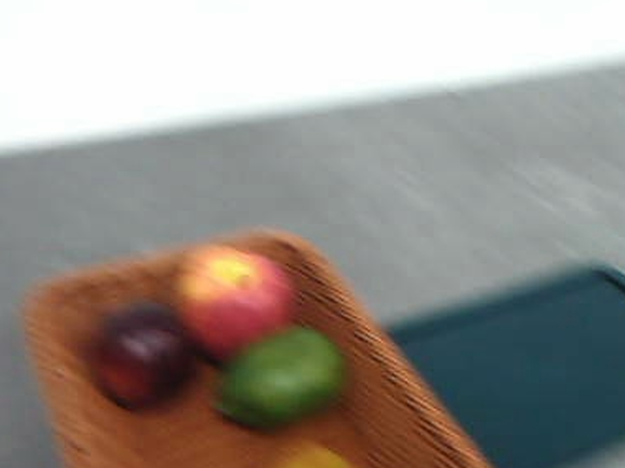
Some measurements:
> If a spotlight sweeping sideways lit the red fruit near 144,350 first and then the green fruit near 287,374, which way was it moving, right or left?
right
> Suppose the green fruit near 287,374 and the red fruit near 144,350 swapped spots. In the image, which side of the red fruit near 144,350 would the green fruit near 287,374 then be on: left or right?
left
